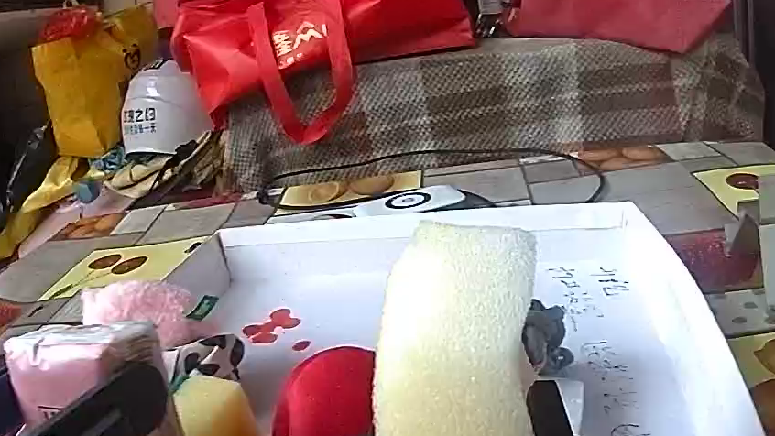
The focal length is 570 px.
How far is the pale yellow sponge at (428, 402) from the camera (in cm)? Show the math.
Physical size ≈ 2.4 cm
Opposite edges: (373, 404), (527, 400)
Size in pixels = √((527 - 373)² + (404 - 400)²) = 154 px
Depth = focal length × physical size / size in pixels = 570 × 2.4 / 154 = 8.9 cm
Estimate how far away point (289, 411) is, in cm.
18.3
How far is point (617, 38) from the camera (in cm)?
64.5
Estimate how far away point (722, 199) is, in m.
0.45
